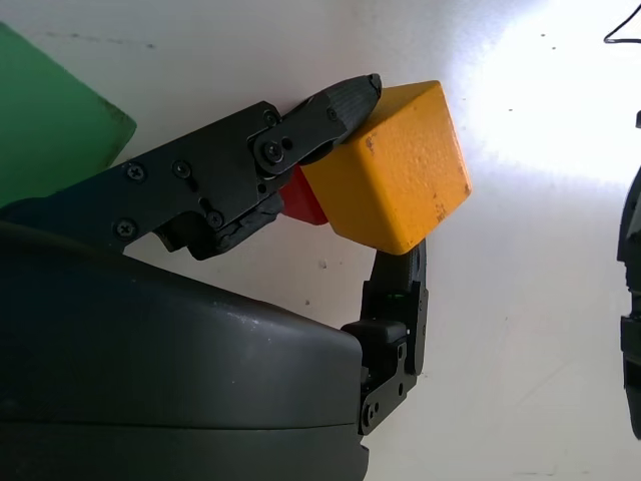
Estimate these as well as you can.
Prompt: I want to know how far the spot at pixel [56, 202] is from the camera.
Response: ~6.4 centimetres

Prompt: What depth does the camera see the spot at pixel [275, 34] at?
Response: ~20.1 centimetres

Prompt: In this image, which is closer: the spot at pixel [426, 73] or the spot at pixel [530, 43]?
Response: the spot at pixel [426, 73]

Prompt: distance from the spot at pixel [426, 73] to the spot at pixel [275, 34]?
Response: ~10.5 centimetres

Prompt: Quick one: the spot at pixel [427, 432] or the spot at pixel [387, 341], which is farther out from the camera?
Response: the spot at pixel [427, 432]

